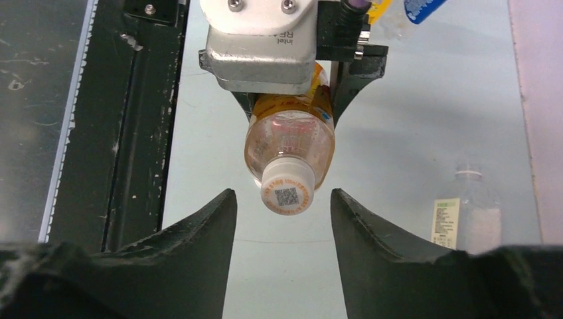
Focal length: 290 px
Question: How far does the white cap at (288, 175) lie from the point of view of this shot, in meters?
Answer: It's roughly 0.151m from the lens.

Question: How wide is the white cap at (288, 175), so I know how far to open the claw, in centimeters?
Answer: About 2.9cm across.

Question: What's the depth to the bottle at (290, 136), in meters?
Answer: Maybe 0.171m.

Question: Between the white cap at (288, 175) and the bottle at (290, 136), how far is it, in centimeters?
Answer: Straight line: 3.0cm.

